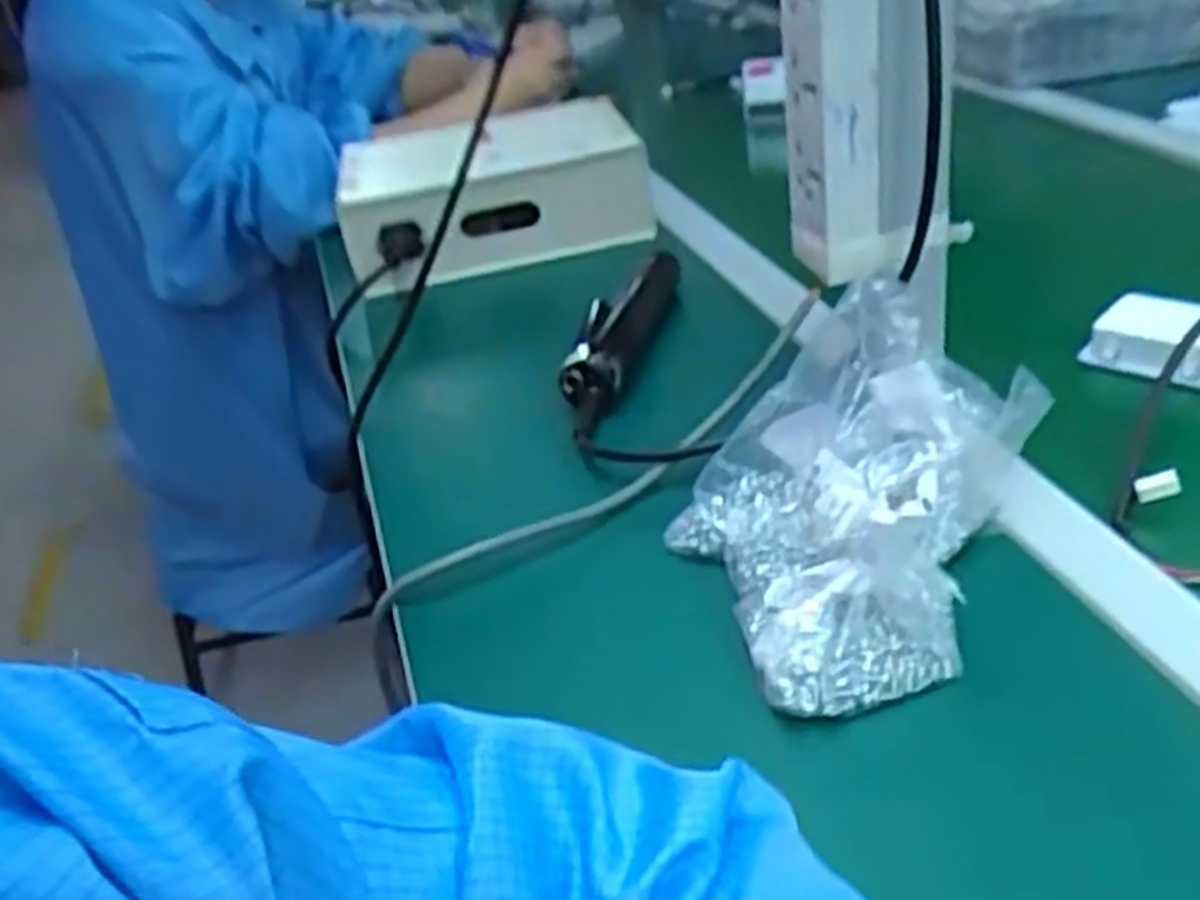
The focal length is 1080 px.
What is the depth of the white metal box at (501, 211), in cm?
98.9
